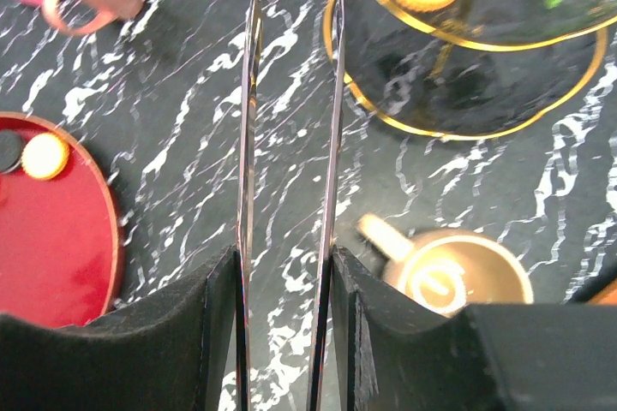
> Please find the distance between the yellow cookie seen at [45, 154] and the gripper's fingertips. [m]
0.364 meters.
